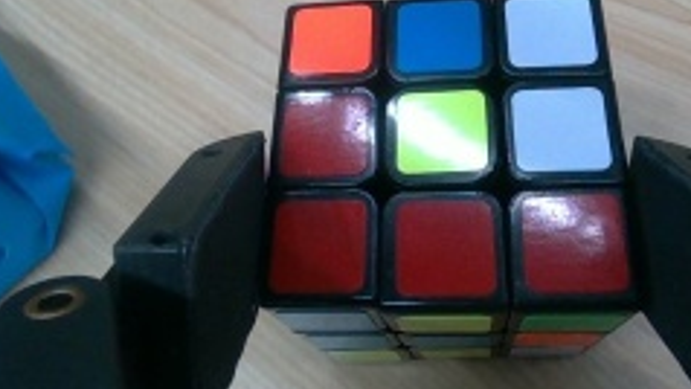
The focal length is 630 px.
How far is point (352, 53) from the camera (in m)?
0.10
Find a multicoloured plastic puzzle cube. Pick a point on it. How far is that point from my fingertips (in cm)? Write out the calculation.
Where the fingertips would meet: at (432, 190), depth ≈ 11.2 cm
Multicoloured plastic puzzle cube: at (448, 175), depth ≈ 8.8 cm
Ahead = object depth − fingertip depth = 8.8 − 11.2 = -2.4 cm
Right of the fingertips ≈ 0.0 cm
Down from the fingertips ≈ -0.3 cm
Total distance = √(ahead² + right² + down²) = √((-2.4)² + 0.0² + (-0.3)²) = 2.4 cm
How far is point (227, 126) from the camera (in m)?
0.17
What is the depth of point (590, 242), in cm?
8.3
